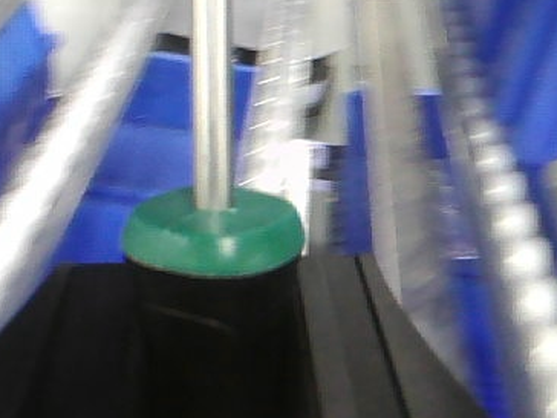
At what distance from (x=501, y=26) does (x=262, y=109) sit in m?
0.193

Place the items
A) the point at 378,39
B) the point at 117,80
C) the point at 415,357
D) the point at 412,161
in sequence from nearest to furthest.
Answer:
the point at 415,357 < the point at 412,161 < the point at 117,80 < the point at 378,39

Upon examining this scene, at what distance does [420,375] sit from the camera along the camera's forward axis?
9.1 cm

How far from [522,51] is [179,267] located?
0.477m

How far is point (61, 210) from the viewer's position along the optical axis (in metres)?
0.474

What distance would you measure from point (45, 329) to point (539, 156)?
1.712 feet

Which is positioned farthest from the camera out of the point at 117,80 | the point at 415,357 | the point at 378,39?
the point at 378,39

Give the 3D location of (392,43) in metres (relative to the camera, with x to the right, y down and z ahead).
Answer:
(0.101, -0.147, 0.668)

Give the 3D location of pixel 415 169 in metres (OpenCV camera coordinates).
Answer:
(0.090, -0.027, 0.507)

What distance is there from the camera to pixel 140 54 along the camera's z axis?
644mm

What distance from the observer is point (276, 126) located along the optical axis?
0.577 metres

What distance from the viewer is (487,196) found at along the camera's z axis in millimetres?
523

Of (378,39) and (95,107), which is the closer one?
(95,107)

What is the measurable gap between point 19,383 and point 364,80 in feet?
1.806

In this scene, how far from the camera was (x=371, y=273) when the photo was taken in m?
0.112

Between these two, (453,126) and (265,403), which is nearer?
(265,403)

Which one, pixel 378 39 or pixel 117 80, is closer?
pixel 117 80

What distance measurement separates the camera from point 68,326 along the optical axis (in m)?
0.097

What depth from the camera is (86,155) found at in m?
0.517

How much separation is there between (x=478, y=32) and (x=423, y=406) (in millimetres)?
603

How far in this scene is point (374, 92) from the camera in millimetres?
586

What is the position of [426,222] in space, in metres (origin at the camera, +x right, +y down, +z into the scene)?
(0.089, 0.008, 0.470)
